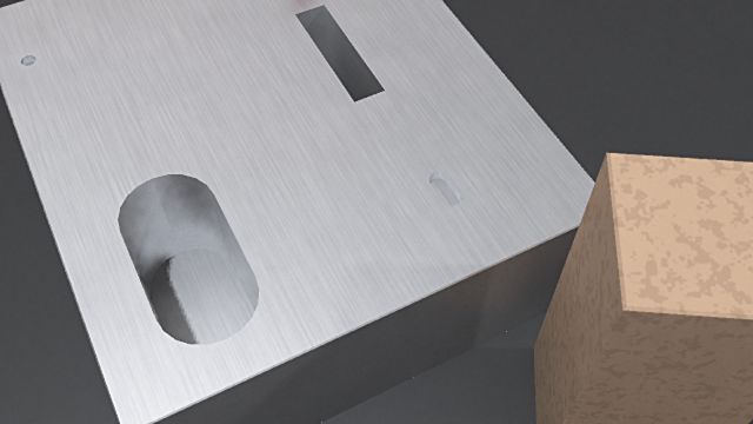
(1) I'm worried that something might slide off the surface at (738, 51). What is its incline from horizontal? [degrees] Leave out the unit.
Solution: 0
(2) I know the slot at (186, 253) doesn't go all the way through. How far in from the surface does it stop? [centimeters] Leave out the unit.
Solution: 5
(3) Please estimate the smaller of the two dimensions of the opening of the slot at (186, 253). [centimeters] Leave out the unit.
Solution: 3
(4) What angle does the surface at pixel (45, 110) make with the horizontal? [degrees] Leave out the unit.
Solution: 0
